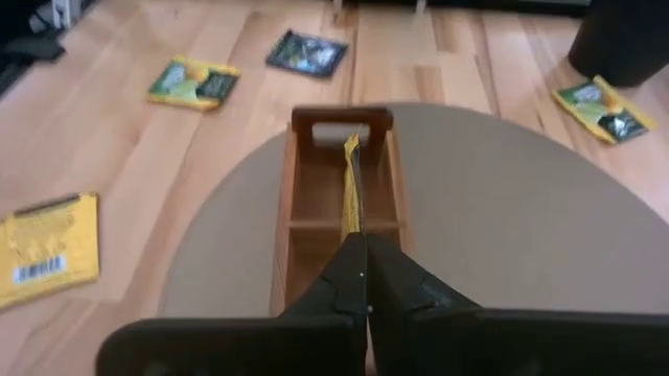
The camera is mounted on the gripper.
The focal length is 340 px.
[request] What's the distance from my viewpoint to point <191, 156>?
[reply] 28.9 centimetres
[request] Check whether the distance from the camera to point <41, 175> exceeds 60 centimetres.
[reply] No
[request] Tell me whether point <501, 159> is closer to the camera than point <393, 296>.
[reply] No
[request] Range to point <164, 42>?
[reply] 38.3 centimetres
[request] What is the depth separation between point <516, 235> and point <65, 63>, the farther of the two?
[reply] 10.2 centimetres
